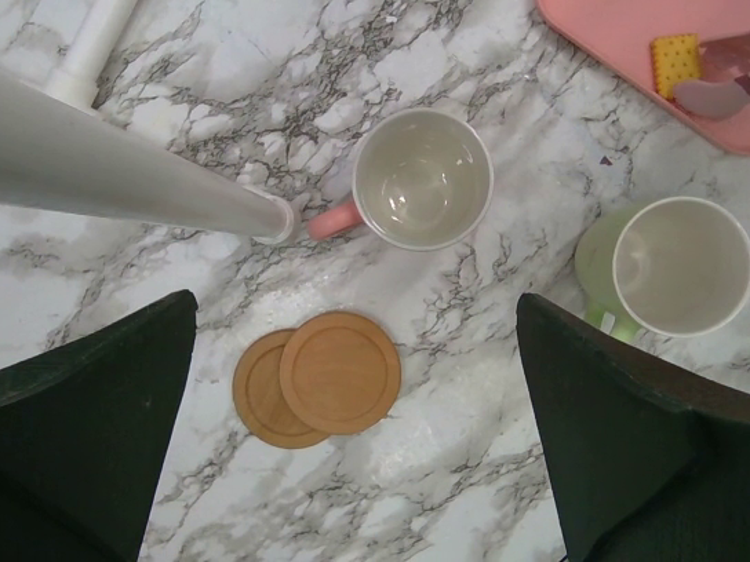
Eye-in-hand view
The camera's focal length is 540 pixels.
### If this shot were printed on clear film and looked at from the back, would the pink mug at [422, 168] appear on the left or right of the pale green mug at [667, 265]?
right

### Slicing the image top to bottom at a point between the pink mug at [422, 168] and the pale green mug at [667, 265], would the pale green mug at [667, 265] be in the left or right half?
right

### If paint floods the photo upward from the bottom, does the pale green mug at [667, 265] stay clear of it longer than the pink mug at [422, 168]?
no

